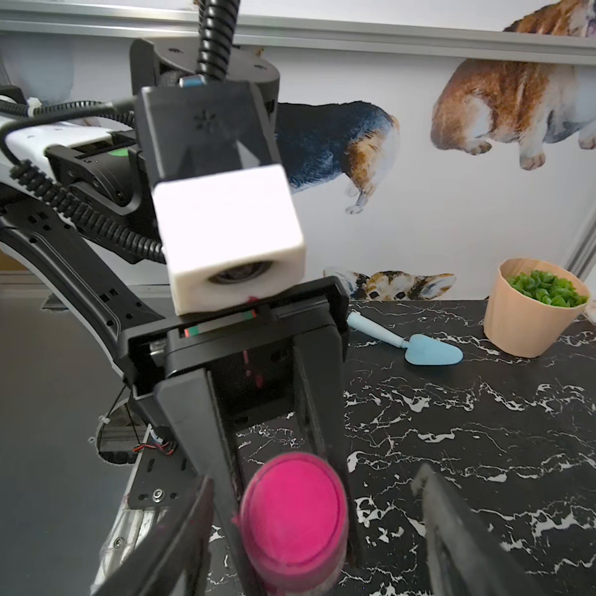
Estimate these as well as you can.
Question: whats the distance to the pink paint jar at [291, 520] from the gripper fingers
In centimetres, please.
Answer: 1

